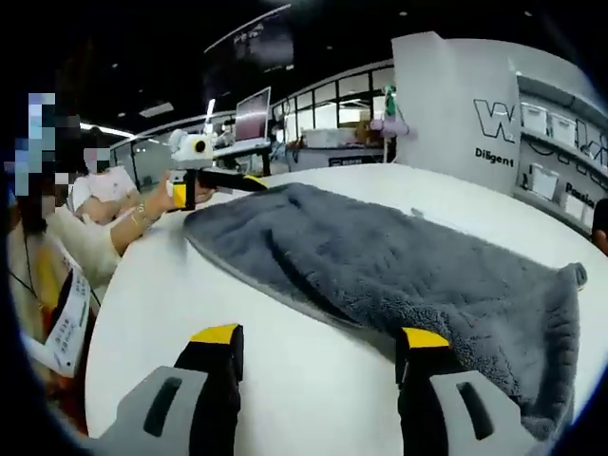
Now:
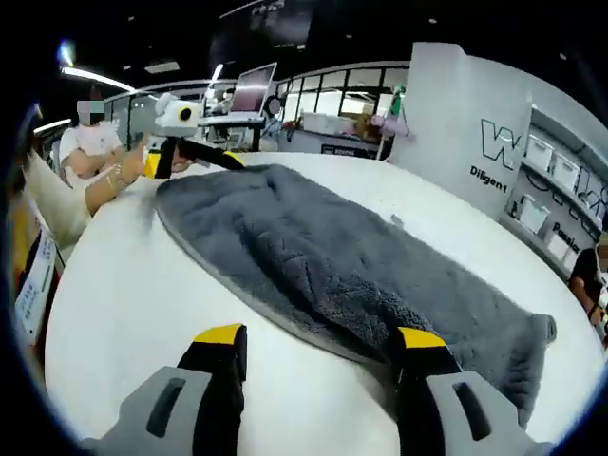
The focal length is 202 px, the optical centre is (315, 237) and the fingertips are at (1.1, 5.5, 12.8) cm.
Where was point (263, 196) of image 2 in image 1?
[288, 212]
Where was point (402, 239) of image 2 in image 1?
[424, 228]
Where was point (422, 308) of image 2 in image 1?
[451, 283]
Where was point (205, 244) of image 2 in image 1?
[242, 260]
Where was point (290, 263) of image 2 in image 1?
[323, 270]
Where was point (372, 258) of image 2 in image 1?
[401, 249]
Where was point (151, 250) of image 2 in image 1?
[188, 274]
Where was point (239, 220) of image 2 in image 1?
[270, 237]
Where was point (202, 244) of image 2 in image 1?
[239, 260]
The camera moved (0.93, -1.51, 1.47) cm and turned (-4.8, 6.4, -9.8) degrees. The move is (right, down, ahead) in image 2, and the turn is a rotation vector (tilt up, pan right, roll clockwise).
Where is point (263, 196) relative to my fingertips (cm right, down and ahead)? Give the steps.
Same point in image 1: (288, 212)
Lens distortion: too large to triangulate
Estimated depth ≈ 30.2 cm
Right of the camera ≈ -8.1 cm
Down from the camera ≈ -6.5 cm
From the fingertips = (right, down, depth) - fingertips = (-8.1, -6.5, 30.2) - (1.1, 5.5, 12.8) = (-9.2, -12.0, 17.4) cm
Is that point where the fingertips would close? no
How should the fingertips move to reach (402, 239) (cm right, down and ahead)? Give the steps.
Same point in image 1: (424, 228)
Lens distortion: small
With the camera's turn undone = (424, 228) rotated by (4.8, -6.4, 9.8) degrees = (398, 228)
Parallax in y = 228 - 239 = -11 px
Pixels from centre = 228 - 237 = -9 px
Depth = (focal length * move down - pixels from centre * move ahead) / parallax = (202 * (-1.51) - (-9) * 1.47) / (-11) = (-305.02 - (-13.23)) / (-11) = -291.79 / (-11) = 26.5 cm
Right of the camera ≈ 12.2 cm
Down from the camera ≈ 0.3 cm
From the fingertips = (right, down, depth) - fingertips = (12.2, 0.3, 26.5) - (1.1, 5.5, 12.8) = (11.1, -5.2, 13.7) cm
Is that point where the fingertips would close? no
